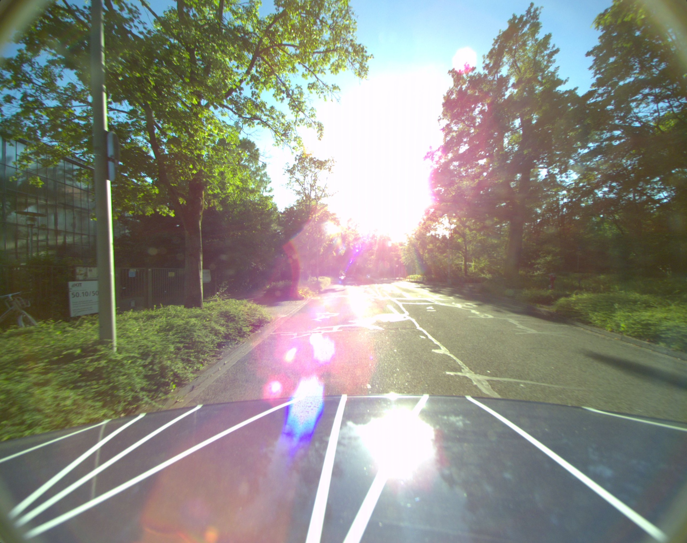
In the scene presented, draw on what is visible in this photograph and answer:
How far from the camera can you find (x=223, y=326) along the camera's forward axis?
544 centimetres

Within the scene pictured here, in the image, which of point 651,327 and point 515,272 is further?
point 515,272

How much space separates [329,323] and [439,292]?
17.9 meters

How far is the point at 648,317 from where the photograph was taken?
614 centimetres

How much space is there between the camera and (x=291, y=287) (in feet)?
51.9

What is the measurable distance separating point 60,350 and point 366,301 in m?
13.8

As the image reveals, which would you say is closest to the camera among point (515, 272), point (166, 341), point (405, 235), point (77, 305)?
point (166, 341)

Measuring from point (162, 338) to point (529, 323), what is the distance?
10930 mm

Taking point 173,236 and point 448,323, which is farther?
point 173,236

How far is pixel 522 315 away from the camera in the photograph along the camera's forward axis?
1041 centimetres

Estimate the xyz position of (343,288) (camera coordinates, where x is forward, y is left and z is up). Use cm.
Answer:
(2519, 9, -151)

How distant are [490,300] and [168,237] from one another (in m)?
19.8

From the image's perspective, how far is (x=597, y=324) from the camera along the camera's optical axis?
6.68 meters

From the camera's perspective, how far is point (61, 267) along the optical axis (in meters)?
7.20

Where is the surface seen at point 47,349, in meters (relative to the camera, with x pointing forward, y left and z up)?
(2.98, 3.67, -0.92)

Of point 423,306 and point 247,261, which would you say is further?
point 247,261

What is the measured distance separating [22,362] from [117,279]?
274 inches

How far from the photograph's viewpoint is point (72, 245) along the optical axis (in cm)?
2092

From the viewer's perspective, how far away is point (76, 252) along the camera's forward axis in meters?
21.3

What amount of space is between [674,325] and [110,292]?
15.1 meters

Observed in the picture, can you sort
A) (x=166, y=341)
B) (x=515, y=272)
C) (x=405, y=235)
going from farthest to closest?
1. (x=405, y=235)
2. (x=515, y=272)
3. (x=166, y=341)

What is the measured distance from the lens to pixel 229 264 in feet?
45.9

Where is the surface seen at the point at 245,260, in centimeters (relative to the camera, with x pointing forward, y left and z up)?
(1444, 595, 83)
